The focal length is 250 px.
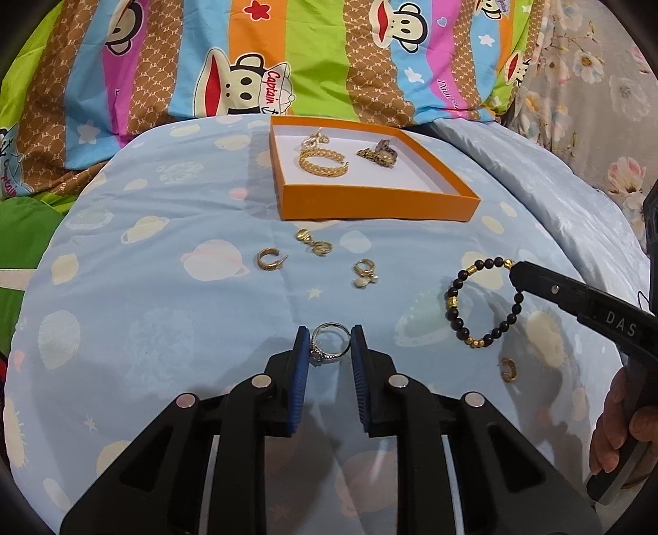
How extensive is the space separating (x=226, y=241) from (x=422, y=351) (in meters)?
0.155

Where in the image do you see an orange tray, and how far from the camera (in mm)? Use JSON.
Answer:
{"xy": [370, 203], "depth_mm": 205}

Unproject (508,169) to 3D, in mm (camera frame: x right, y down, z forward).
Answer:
(345, -188, 371)

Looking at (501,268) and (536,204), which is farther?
(536,204)

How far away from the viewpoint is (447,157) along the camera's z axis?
405mm

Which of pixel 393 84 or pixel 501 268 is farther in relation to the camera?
pixel 393 84

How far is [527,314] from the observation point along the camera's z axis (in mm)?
175

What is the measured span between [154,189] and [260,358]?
207 mm

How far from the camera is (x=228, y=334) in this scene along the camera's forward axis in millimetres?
131

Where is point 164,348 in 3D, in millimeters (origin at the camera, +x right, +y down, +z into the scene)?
(-93, 46, 116)

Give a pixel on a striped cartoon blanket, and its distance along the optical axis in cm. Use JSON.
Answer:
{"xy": [287, 61], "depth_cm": 41.0}

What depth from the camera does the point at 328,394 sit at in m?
0.119

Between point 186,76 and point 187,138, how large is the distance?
0.236 metres

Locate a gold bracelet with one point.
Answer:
[323, 161]

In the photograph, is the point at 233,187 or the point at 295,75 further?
the point at 295,75

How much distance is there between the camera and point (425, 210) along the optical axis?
224 mm

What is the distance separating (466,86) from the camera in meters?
0.588

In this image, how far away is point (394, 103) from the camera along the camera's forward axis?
477 millimetres

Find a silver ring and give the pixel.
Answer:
(329, 343)

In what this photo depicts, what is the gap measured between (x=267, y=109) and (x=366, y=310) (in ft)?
1.538

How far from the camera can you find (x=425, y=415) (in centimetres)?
6.0
